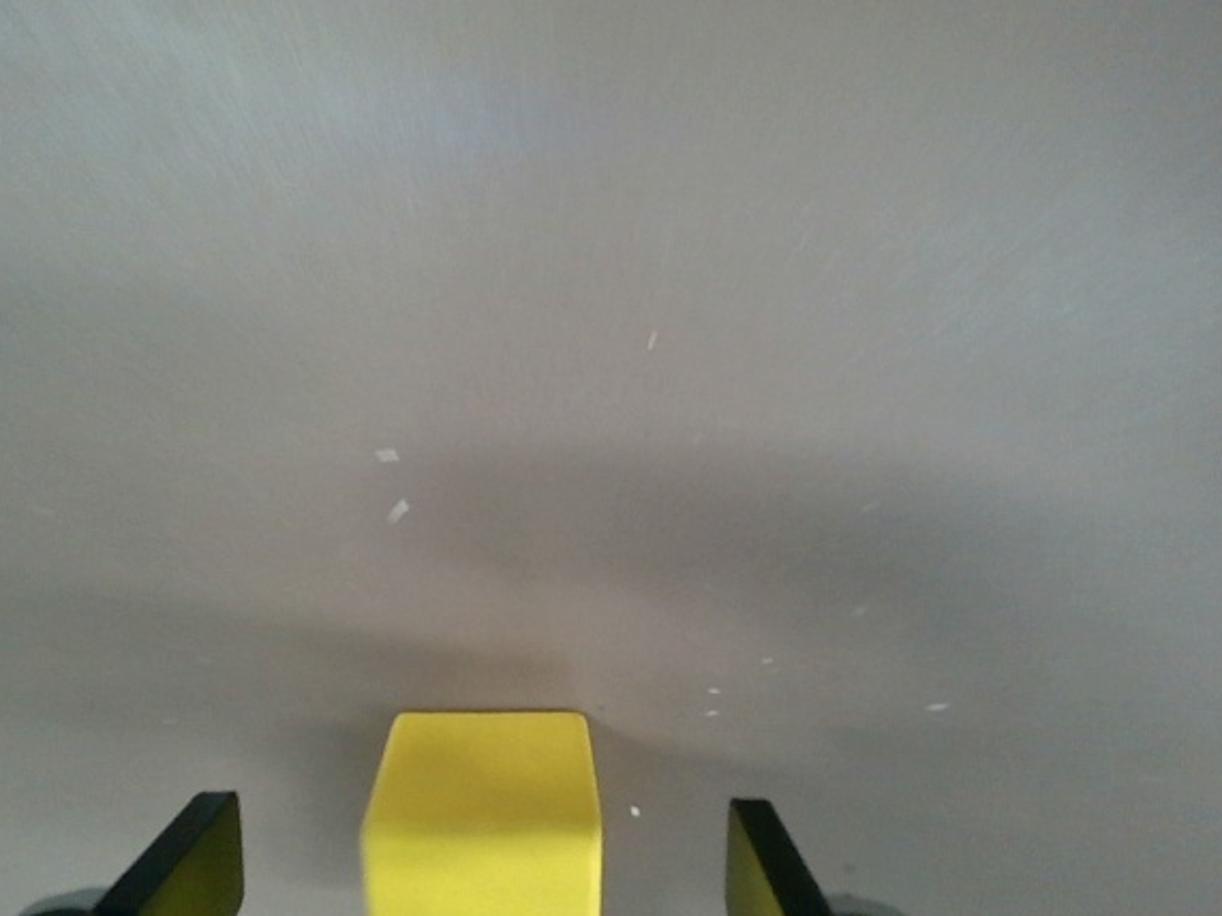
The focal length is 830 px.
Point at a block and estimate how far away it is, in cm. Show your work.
Location: (482, 855)
Edge pixels: (362, 866), (602, 866)
Size in pixels = 602 − 362 = 240 px
Actual size ≈ 4.7 cm
Depth = focal length × actual size ÷ size in pixels = 830 × 4.7 ÷ 240 = 16.3 cm
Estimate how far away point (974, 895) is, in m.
0.23
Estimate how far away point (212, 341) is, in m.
0.19
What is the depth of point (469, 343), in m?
0.19
